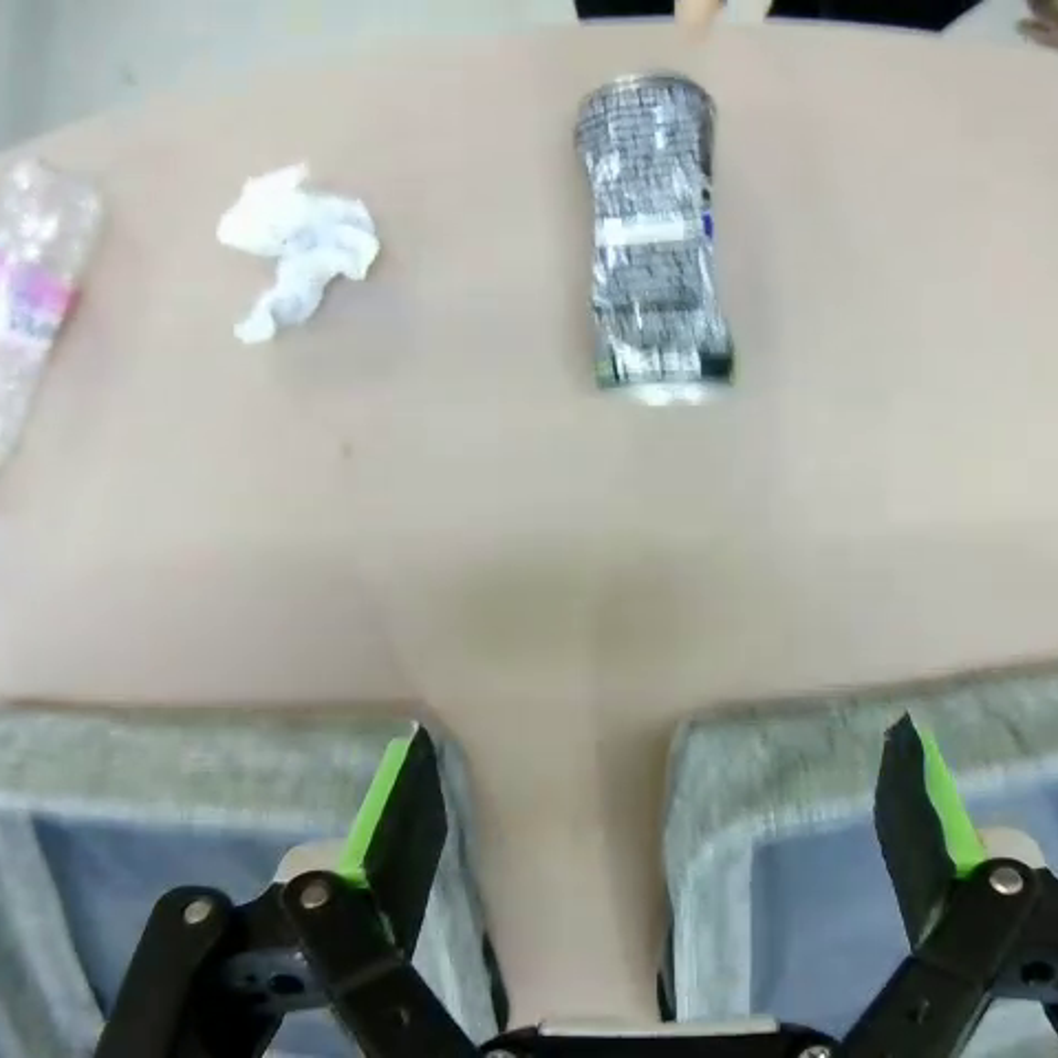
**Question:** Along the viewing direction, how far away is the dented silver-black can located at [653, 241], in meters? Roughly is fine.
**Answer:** About 0.25 m from the camera.

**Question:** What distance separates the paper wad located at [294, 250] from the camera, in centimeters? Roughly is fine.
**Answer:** 26 cm.

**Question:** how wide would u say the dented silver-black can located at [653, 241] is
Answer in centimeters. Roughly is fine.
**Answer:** Just about 4 cm.

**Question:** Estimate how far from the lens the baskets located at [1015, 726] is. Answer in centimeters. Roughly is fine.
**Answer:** Depth: 27 cm.

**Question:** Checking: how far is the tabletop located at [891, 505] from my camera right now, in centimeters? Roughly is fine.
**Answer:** Depth: 31 cm.

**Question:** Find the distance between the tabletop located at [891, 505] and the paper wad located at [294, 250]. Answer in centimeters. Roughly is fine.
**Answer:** Somewhere around 25 cm.

